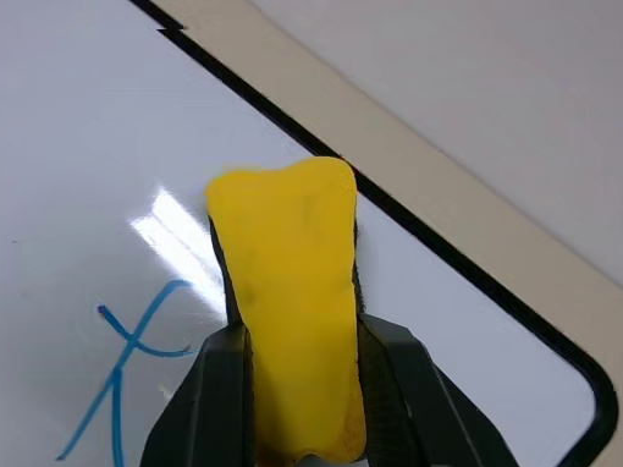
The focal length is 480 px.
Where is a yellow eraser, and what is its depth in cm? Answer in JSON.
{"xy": [281, 220], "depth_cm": 10.6}
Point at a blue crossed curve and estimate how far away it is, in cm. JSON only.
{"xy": [112, 384], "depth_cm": 13.1}
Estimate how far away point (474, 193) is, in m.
0.15
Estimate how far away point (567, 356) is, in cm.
12.9
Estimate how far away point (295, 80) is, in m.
0.17
